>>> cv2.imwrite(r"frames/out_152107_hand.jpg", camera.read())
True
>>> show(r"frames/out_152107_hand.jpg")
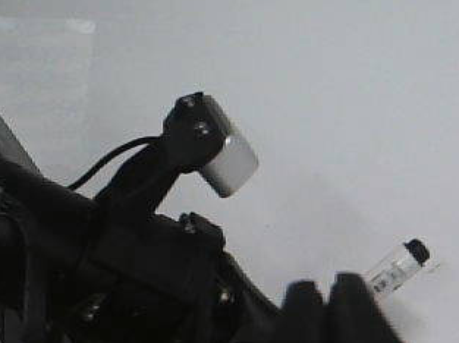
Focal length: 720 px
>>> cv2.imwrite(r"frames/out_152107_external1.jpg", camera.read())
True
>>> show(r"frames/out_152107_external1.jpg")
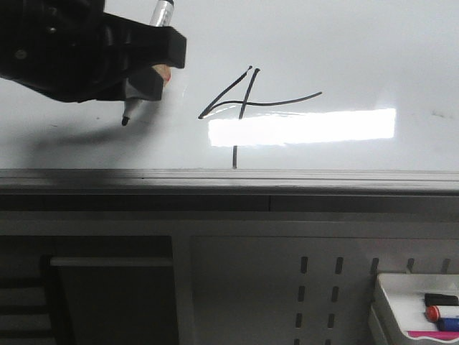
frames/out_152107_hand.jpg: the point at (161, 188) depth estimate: 0.313m
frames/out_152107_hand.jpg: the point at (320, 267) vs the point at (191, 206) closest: The point at (320, 267)
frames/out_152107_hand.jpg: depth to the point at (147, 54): 0.675m
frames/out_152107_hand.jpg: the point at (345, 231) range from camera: 0.454m
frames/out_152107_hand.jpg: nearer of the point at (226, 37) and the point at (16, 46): The point at (226, 37)
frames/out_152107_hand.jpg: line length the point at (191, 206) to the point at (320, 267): 0.128m
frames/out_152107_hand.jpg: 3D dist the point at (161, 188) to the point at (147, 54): 0.383m
